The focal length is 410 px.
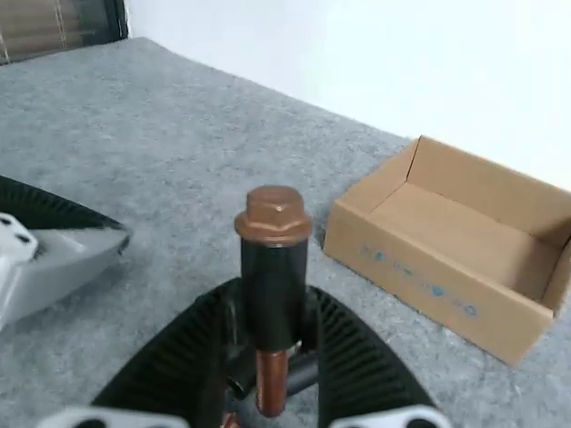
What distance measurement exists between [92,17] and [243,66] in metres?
0.287

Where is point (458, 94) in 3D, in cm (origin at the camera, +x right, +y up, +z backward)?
(18.4, 12.6, -43.3)

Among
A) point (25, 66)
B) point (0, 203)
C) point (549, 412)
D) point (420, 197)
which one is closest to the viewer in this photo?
point (0, 203)

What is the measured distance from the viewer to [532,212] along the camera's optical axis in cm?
34.6

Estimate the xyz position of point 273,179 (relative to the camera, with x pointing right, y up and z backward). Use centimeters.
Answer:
(-1.2, 3.4, -40.3)

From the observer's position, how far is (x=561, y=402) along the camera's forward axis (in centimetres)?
23.7

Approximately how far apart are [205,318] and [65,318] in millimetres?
198

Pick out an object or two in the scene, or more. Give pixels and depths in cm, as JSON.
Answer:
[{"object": "bolt", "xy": [274, 214], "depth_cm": 10.8}]

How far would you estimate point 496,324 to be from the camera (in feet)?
0.811

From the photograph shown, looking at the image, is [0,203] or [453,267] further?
[453,267]

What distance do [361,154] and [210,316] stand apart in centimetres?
37.1

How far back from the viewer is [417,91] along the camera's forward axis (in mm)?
457

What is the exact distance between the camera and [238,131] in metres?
0.479

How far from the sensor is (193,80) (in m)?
0.595

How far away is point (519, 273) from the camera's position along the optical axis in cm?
31.9

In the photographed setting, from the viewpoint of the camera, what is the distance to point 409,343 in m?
0.264

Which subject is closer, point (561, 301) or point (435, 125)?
point (561, 301)

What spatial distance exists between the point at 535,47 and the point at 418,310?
27.5 cm
